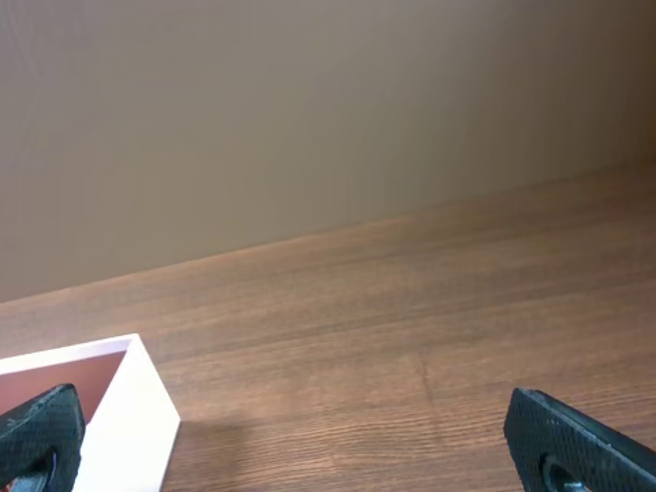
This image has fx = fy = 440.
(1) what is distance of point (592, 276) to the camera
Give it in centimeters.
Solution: 43.2 cm
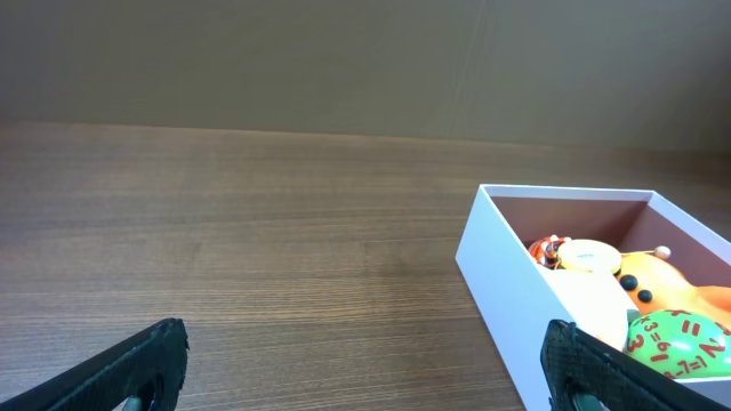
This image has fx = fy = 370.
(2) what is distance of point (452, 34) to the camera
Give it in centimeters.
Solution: 56.3 cm
